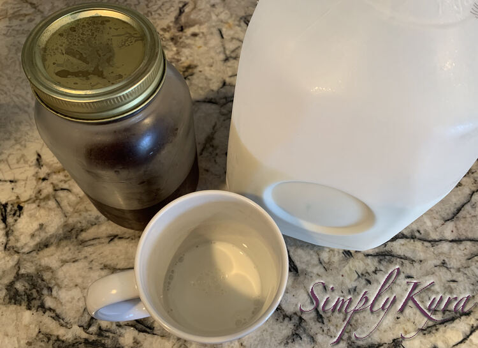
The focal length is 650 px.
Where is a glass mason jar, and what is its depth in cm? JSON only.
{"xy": [113, 108], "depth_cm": 33.2}
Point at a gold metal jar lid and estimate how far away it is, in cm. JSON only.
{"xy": [94, 61], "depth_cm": 34.0}
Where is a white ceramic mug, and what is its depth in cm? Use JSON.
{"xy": [201, 271], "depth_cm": 41.7}
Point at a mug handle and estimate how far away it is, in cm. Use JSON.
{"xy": [115, 298], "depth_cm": 35.0}
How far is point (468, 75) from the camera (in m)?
0.308
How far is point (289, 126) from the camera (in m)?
0.327
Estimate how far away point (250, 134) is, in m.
0.350
